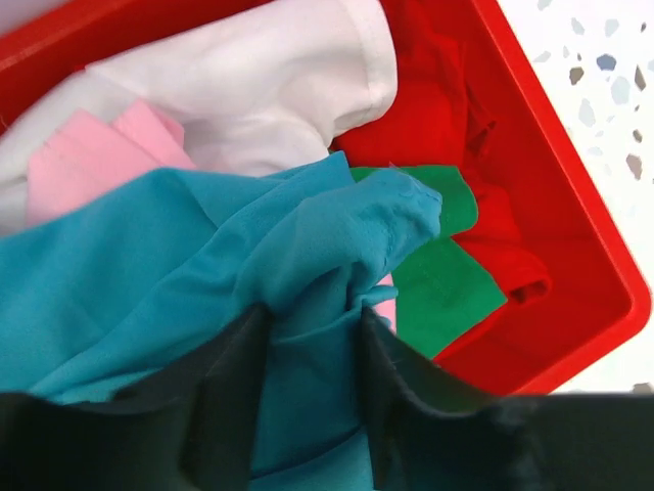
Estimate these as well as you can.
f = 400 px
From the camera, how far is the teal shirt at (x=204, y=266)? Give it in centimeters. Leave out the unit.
13.9
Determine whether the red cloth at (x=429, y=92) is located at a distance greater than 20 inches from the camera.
no
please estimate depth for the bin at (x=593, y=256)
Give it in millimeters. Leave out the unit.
225
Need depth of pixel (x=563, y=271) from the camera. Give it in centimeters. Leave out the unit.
24.6
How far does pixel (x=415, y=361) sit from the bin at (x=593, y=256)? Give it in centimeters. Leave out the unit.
18.6
